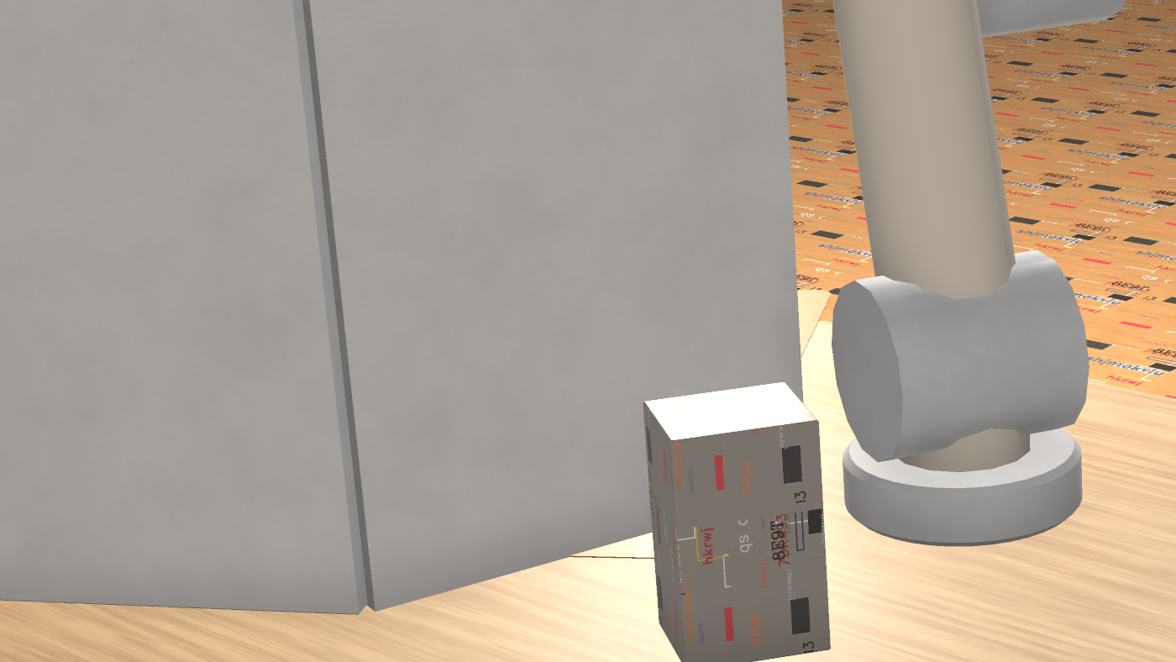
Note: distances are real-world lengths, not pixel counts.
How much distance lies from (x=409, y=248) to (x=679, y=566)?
0.229m

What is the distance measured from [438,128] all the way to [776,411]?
0.237 meters

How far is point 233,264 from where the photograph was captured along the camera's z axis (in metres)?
1.459

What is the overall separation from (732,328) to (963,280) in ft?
0.456

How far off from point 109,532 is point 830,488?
42.2cm

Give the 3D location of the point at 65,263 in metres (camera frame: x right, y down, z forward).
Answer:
(-0.280, -0.036, 1.484)

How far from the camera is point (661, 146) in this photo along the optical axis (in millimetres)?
1533

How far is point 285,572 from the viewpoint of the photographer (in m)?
1.511

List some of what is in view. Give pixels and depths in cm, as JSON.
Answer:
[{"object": "box", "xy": [737, 524], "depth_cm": 139.3}]

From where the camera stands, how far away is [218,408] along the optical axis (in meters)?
1.489

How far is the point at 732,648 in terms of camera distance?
1.413m

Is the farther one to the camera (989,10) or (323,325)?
(989,10)

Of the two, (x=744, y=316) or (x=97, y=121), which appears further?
(x=744, y=316)

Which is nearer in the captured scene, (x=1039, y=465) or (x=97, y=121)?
(x=97, y=121)

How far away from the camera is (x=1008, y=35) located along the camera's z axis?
6.242 m

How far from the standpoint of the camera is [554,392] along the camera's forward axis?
5.045 feet

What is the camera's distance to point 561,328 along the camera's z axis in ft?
5.020

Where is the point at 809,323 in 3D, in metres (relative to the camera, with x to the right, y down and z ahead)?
(0.155, -0.006, 1.937)
